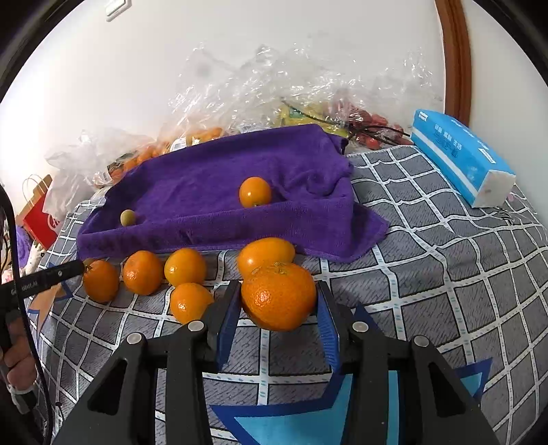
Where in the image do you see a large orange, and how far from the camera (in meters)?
(278, 296), 0.098 meters

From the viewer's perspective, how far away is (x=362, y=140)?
0.289 meters

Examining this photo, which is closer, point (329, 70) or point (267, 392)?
point (267, 392)

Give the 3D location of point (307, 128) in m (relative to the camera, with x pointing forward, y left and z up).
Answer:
(0.286, -0.044, 0.155)

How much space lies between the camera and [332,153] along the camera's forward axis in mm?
208

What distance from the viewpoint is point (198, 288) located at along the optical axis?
0.434 feet

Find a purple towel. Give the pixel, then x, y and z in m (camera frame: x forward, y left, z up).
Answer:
(206, 185), at (0.271, 0.098, 0.065)

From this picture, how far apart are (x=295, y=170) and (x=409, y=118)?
1.000 ft

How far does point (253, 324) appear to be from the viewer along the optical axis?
0.129m

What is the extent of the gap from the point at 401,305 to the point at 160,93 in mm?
583

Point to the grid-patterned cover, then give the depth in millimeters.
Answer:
[445, 274], 108 millimeters

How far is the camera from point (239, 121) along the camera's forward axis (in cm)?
33.9

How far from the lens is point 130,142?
0.351 meters

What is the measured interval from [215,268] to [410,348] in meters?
0.151

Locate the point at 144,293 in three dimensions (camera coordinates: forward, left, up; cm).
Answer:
(15.1, 11.6, -5.2)

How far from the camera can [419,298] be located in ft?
0.355

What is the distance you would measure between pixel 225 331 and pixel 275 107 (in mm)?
358

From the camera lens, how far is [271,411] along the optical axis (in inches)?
3.34

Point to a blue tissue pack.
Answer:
(459,156)

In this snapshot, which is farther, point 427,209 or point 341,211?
point 427,209

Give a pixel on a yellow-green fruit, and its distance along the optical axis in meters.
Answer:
(127,217), 0.226 meters

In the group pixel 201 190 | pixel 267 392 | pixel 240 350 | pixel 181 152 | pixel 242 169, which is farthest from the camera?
pixel 181 152
